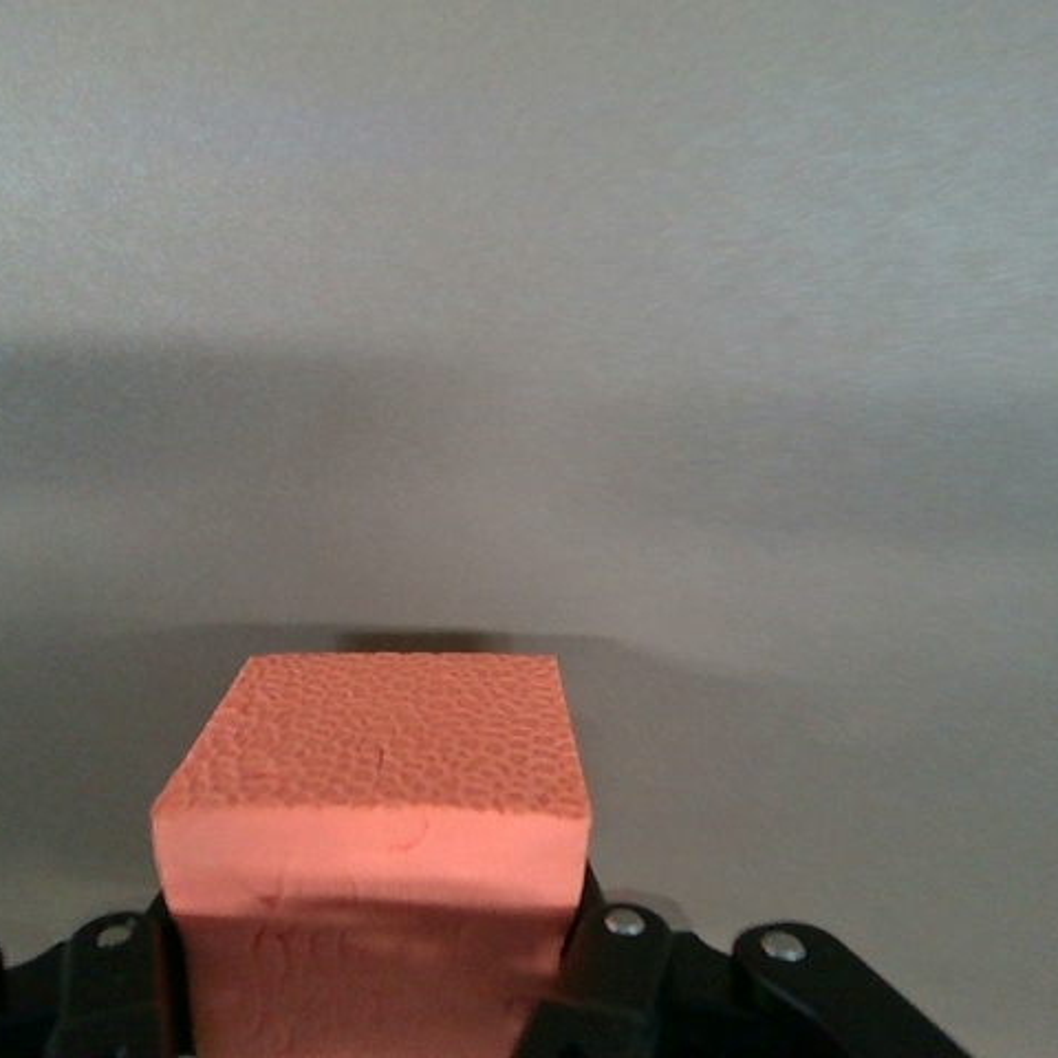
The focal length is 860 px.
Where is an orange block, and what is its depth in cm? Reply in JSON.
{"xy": [371, 821], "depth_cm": 11.4}
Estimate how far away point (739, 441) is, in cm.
17.6
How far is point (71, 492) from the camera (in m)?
0.187
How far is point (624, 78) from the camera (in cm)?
15.8
